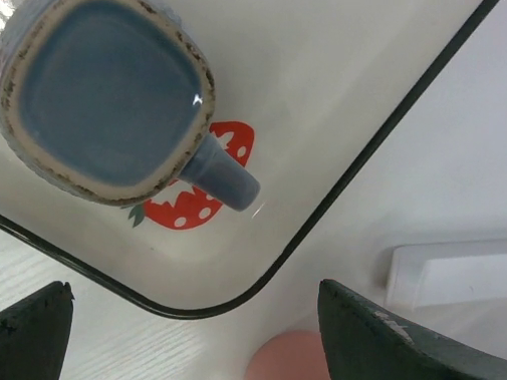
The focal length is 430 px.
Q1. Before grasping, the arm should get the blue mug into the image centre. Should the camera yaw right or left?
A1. left

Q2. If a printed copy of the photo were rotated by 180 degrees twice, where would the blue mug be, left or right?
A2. left

